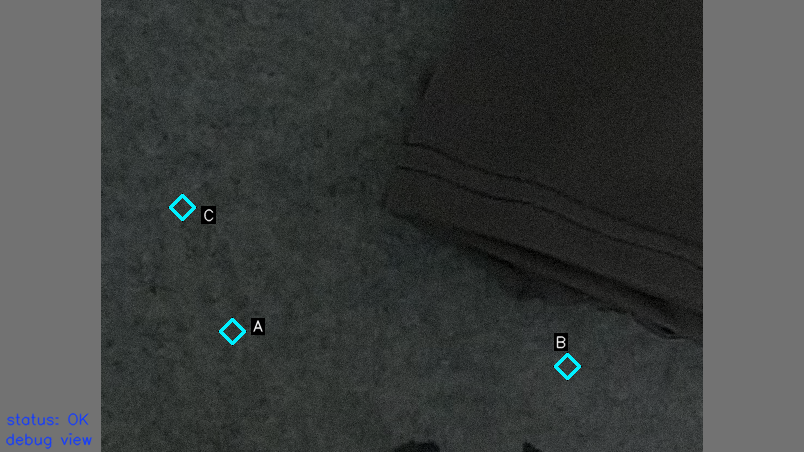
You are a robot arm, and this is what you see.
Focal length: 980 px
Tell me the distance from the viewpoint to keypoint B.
About 28.6 centimeters.

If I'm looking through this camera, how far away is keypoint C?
Its depth is about 27.4 centimeters.

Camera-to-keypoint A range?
It's roughly 27.3 centimeters from the lens.

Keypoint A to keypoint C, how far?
Roughly 3.6 centimeters.

